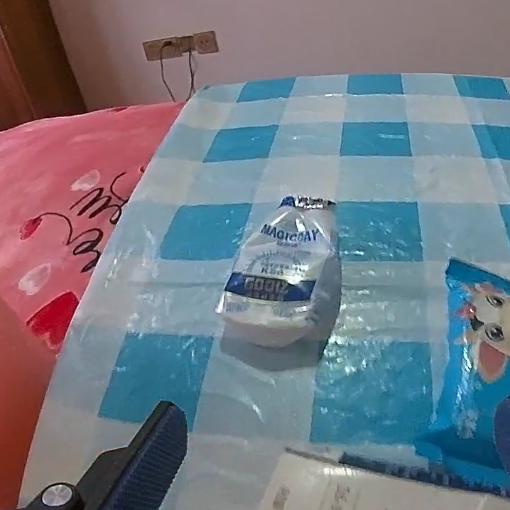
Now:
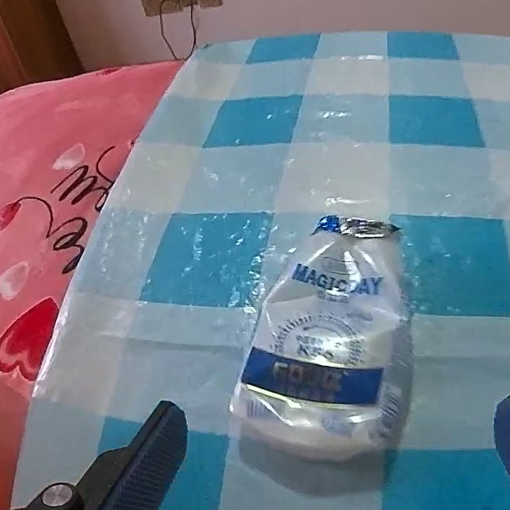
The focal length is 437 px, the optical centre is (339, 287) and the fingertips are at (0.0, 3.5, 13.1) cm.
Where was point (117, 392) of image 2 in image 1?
[136, 316]
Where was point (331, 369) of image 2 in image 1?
[281, 281]
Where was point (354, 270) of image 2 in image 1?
[302, 227]
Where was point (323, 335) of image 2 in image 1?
[278, 263]
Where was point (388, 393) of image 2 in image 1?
[318, 294]
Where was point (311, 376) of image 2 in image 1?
[269, 285]
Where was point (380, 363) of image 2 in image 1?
[313, 277]
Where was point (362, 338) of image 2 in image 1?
[303, 264]
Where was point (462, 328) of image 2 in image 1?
[381, 268]
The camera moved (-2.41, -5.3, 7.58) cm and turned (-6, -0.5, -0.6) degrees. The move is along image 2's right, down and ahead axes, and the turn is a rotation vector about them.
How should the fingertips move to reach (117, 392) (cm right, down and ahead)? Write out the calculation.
In image 1: (136, 316)
Lens distortion: too large to triangulate
Depth by eye ≈ 16.0 cm
Right of the camera ≈ -9.2 cm
Down from the camera ≈ 4.3 cm
Offset = (right, down, depth) - fingertips = (-9.2, 4.3, 16.0) - (0.0, 3.5, 13.1) = (-9.2, 0.8, 2.9) cm
Between the fingers? no
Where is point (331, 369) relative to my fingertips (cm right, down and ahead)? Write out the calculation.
In image 1: (281, 281)
Lens distortion: small
Without the rotation = (281, 281) rotated by (6, 0.5, 0.6) degrees = (285, 234)
Disparity in y = 234 - 369 = -135 px
Pixels from centre = 234 - 287 = -53 px
Depth = (focal length * move down - pixels from centre * move ahead) / disparity = (437 * (-5.3) - (-53) * 7.58) / (-135) = (-2316.1 - (-401.74)) / (-135) = -1914.36 / (-135) = 14.2 cm
Right of the camera = (x - centre x) * depth / focal length = (331 - 339) * 14.2 / 437 = -0.3 cm
Down from the camera = (y - centre y) * depth / focal length = (369 - 287) * 14.2 / 437 = 2.7 cm
Offset = (right, down, depth) - fingertips = (-0.3, 2.7, 14.2) - (0.0, 3.5, 13.1) = (-0.3, -0.8, 1.1) cm
Between the fingers? maybe
